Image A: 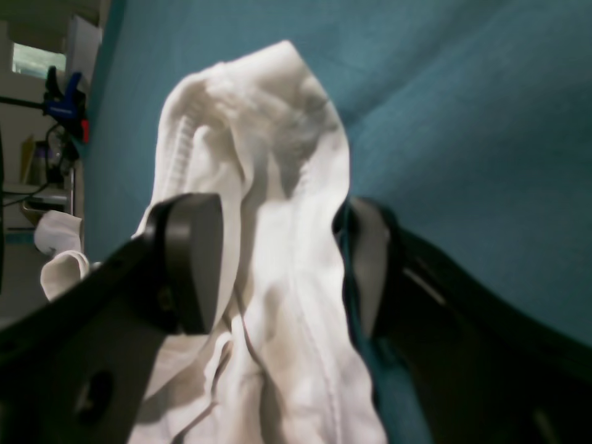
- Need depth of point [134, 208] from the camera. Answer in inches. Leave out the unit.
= 15.9
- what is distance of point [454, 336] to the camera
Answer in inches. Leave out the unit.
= 2.6
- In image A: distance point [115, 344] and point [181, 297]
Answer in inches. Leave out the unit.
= 0.9
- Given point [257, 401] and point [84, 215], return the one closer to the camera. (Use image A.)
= point [257, 401]
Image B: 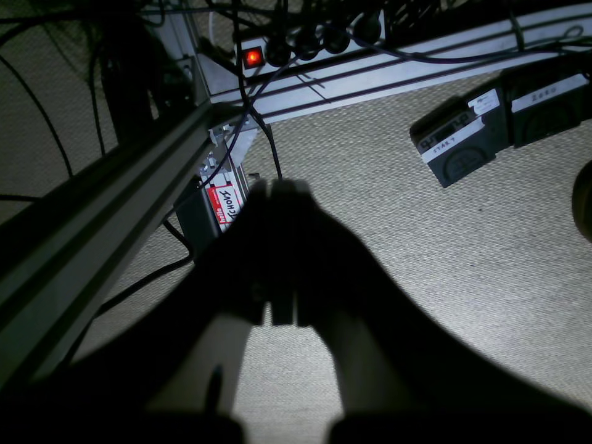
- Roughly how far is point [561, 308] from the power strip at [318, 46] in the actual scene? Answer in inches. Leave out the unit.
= 30.6
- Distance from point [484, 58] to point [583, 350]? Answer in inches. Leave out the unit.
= 31.2
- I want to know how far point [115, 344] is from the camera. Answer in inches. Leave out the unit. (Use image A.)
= 2.7
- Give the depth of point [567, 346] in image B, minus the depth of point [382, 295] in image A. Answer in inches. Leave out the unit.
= 29.5
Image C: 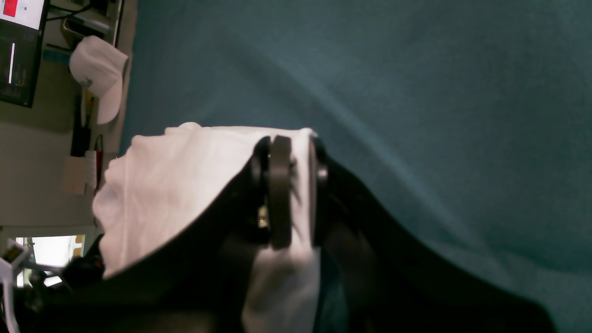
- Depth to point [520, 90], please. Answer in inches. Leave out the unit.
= 3.1
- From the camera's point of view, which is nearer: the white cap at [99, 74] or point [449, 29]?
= point [449, 29]
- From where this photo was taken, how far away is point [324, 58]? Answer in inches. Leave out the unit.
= 5.5
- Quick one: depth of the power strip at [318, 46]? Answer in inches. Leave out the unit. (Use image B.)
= 18.5
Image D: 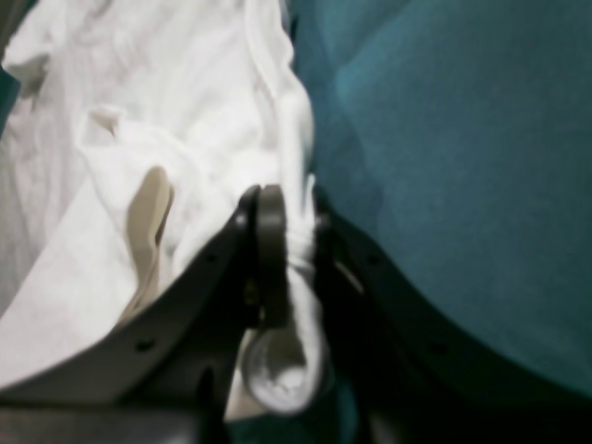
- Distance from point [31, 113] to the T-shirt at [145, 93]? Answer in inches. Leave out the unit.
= 10.6
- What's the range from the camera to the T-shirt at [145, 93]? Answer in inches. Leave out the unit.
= 7.5
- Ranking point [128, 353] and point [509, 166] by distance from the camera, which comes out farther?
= point [509, 166]
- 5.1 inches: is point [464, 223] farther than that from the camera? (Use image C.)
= no
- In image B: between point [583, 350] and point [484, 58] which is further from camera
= point [583, 350]
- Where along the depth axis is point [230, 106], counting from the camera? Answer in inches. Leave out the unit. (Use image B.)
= 19.8
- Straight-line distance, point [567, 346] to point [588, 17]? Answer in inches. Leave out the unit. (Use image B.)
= 29.4
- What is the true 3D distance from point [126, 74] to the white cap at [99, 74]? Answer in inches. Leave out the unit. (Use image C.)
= 2.4
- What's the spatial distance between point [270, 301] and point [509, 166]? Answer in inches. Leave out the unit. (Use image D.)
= 2.9
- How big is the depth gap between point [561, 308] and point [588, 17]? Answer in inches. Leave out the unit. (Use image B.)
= 12.9
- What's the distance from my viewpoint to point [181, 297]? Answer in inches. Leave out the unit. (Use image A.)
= 3.5
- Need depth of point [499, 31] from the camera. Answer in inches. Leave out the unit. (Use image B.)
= 17.6
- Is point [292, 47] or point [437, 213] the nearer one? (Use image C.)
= point [437, 213]
